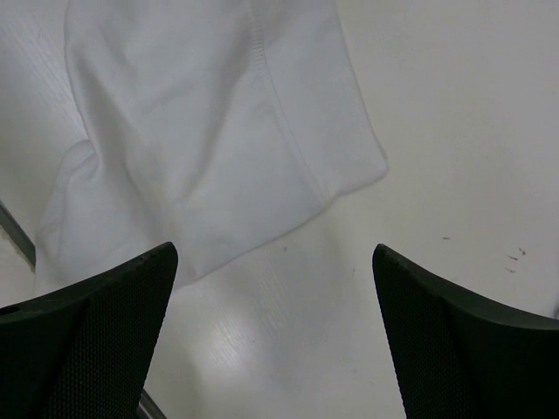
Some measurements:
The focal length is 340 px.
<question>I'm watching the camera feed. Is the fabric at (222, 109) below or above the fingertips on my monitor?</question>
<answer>above</answer>
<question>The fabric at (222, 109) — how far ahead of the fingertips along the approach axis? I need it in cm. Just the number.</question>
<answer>16.8</answer>
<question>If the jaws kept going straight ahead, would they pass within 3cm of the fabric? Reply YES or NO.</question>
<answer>NO</answer>
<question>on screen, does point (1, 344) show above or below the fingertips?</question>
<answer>below</answer>
